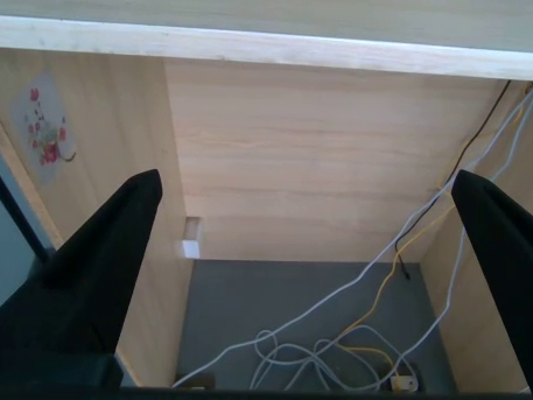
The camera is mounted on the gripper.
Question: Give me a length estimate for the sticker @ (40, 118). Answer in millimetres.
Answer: 76 mm end to end.

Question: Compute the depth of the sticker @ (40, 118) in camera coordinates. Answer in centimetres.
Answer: The camera is 32.3 cm from the sticker @ (40, 118).

